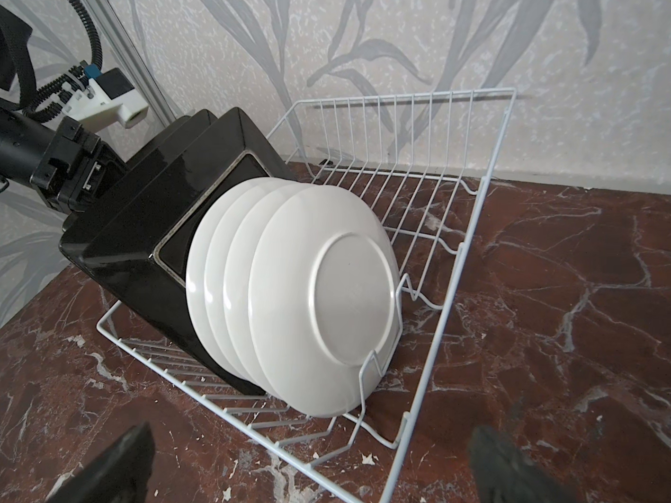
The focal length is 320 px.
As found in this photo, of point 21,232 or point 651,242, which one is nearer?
point 651,242

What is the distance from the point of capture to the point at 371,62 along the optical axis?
0.51 m

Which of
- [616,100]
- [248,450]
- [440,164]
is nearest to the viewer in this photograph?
[248,450]

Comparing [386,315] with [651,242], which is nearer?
[386,315]

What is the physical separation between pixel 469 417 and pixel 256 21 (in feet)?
2.01

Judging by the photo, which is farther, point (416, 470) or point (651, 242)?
point (651, 242)

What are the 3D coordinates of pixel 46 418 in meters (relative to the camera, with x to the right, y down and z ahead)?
(-0.401, 0.217, 0.403)

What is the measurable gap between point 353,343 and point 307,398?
0.191 ft

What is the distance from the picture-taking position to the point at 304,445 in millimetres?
319

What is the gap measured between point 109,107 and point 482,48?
17.60 inches

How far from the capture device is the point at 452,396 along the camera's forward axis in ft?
1.05

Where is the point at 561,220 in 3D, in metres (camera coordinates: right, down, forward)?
(0.276, -0.036, 0.422)

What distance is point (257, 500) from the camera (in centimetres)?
29.6

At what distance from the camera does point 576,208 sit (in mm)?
429

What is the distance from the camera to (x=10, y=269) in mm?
596

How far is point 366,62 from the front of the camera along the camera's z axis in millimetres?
506

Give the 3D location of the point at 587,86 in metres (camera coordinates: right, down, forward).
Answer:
(0.297, -0.184, 0.414)

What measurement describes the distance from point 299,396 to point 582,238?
0.37 m

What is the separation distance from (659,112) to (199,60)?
729 millimetres

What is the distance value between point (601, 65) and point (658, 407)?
0.34m

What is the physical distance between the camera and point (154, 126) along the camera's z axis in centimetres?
79.1

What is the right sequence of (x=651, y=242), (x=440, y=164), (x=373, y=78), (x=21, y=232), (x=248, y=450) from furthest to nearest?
(x=21, y=232) > (x=440, y=164) > (x=373, y=78) > (x=651, y=242) > (x=248, y=450)

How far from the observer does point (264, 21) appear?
0.53 metres
